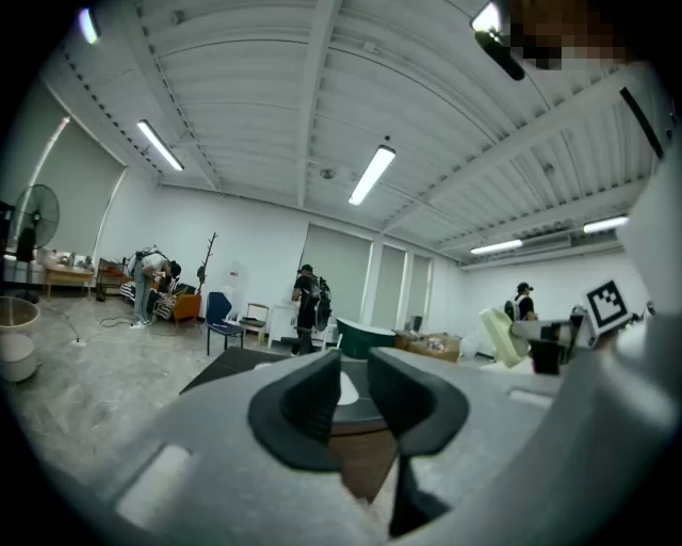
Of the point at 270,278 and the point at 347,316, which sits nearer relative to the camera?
the point at 270,278

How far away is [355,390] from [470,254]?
4878mm

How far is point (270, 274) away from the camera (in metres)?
2.960

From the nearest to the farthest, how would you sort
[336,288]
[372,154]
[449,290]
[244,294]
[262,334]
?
[372,154] → [262,334] → [244,294] → [336,288] → [449,290]

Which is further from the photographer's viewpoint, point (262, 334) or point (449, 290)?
point (449, 290)

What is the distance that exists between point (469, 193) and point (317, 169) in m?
2.314

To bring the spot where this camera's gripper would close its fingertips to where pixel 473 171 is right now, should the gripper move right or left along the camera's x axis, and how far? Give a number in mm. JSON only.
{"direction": "right", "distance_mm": 1413}

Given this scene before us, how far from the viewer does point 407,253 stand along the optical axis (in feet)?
12.985

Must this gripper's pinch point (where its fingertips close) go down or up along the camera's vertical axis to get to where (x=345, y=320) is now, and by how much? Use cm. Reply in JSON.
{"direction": "down", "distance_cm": 93.9}

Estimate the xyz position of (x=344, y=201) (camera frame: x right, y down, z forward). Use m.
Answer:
(-0.052, -1.306, 2.921)

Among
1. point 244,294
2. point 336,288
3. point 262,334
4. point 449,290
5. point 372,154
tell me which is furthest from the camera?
point 449,290

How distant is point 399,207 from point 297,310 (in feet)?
8.427

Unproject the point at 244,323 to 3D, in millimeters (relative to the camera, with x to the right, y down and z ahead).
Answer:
(-1546, 814, 2114)

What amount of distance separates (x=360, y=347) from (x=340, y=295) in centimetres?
115.9

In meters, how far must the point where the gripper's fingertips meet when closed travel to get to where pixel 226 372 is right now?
0.714

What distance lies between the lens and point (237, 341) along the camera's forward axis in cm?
216.6

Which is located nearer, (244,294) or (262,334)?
(262,334)

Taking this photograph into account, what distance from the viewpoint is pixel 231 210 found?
281.6 cm

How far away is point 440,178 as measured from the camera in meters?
1.848

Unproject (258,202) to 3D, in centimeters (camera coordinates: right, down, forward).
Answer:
(-188.1, -143.0, 300.6)

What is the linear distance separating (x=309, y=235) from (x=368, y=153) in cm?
207.0

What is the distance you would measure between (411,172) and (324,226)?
207.4 centimetres

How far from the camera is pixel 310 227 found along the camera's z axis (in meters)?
3.378

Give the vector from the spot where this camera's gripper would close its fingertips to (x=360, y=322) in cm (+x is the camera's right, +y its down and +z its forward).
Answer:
(28.2, 110.5, 329.8)

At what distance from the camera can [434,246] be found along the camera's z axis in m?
3.828

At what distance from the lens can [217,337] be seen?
206.9cm

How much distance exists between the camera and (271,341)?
7.742ft
